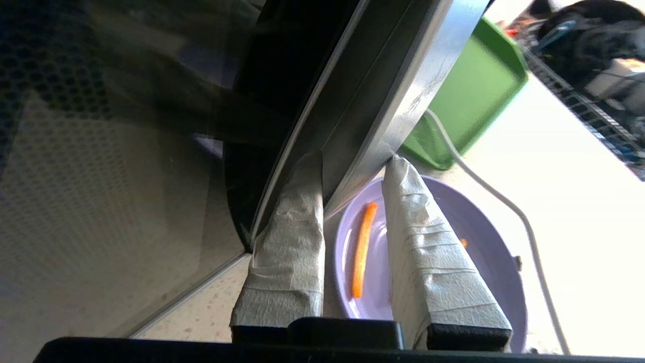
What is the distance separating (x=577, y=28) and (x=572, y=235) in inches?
28.22

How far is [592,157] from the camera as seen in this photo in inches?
20.34

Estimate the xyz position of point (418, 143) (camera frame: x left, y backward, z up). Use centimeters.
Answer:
(-10.5, -36.2, 4.3)

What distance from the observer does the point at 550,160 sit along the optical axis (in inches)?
18.27

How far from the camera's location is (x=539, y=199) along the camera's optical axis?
1.353ft

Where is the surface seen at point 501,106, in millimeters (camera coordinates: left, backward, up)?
(-261, -475, 111)

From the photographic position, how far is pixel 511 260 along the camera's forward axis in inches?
12.82

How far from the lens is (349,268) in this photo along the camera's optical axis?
0.833 ft

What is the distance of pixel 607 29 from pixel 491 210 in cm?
79.3

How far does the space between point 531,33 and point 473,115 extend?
70.5 centimetres

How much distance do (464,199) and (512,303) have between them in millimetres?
108

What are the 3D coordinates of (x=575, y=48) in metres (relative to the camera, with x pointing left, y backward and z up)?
(-0.652, -0.837, 0.346)

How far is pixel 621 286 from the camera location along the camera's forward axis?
390 millimetres

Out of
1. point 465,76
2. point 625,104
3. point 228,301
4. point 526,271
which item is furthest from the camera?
point 625,104

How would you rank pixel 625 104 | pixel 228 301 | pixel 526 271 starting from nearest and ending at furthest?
pixel 228 301
pixel 526 271
pixel 625 104

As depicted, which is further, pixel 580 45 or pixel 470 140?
pixel 580 45

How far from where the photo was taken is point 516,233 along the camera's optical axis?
368 mm

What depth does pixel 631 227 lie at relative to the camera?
0.46 m

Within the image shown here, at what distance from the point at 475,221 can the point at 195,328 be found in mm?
276

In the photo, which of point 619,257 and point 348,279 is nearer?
point 348,279

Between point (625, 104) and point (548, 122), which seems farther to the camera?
point (625, 104)

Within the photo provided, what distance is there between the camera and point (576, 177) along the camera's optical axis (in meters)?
0.47

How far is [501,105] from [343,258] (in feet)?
1.24
